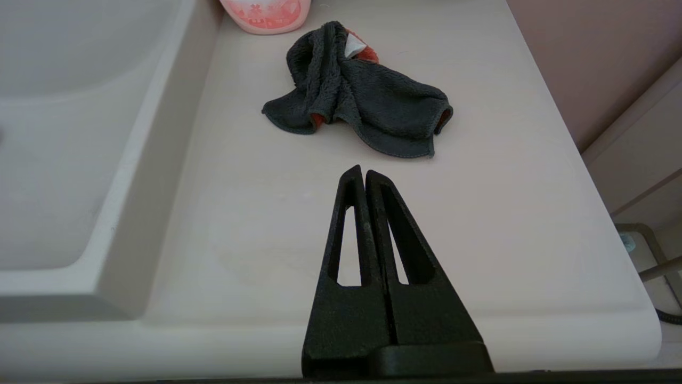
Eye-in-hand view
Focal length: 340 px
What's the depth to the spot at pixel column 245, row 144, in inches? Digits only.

13.1

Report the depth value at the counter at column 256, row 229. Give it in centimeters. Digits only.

28.7

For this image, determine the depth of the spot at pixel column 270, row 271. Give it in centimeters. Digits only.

26.9

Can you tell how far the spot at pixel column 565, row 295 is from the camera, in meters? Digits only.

0.255

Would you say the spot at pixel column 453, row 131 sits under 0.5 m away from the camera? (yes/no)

yes

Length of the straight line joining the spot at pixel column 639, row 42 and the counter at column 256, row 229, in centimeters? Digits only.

63.8

